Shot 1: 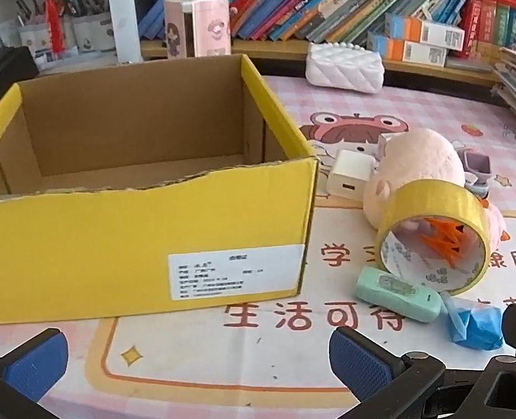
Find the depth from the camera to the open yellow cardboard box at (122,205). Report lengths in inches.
about 8.3 inches
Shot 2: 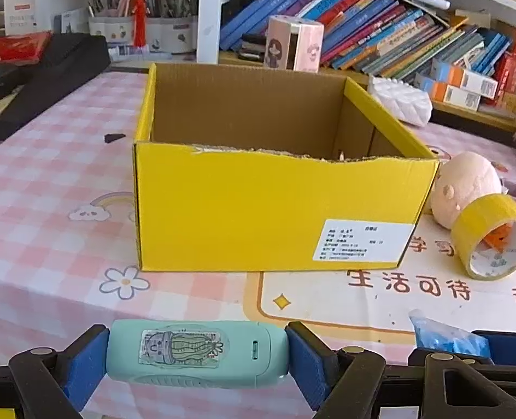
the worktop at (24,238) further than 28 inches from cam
no
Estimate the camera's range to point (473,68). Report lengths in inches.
about 30.4 inches
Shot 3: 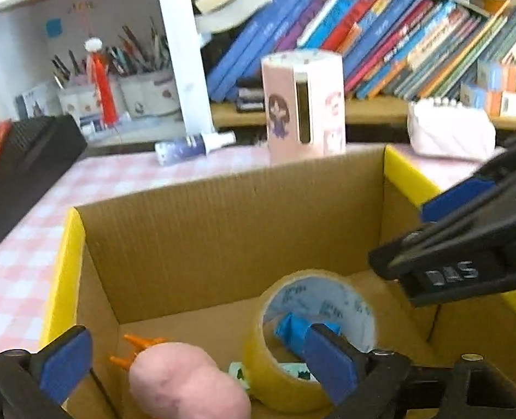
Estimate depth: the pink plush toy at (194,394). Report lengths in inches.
about 8.1 inches
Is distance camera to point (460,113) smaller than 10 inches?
no
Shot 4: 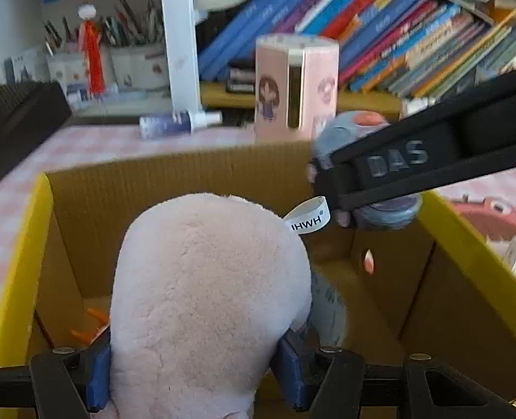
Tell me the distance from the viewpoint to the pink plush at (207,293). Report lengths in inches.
about 4.5 inches
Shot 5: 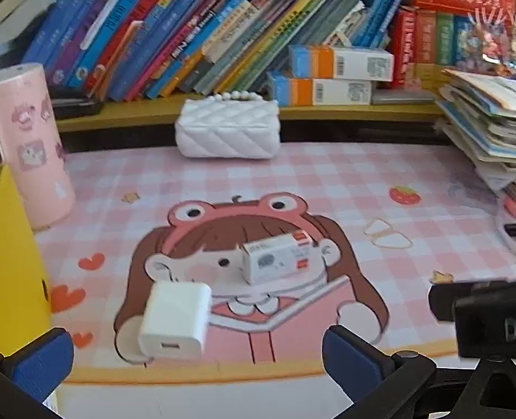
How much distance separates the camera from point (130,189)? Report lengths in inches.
about 17.4 inches
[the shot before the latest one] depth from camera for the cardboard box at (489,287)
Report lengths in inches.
about 7.1 inches
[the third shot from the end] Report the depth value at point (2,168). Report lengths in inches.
about 20.7 inches
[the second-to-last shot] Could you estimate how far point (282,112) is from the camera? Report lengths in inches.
about 14.5 inches
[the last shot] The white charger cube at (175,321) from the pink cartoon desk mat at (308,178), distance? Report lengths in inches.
about 10.3 inches
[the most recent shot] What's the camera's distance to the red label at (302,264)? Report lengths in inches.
about 12.8 inches
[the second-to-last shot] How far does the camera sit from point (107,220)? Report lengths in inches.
about 10.5 inches
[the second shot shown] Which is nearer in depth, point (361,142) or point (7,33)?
point (361,142)
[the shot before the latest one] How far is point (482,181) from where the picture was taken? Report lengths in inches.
about 19.2 inches
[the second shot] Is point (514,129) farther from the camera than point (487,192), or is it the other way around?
point (514,129)
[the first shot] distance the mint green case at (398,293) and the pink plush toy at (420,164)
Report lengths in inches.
about 4.5 inches
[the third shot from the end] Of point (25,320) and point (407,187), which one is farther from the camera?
point (25,320)
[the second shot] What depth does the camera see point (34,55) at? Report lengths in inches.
about 26.0 inches
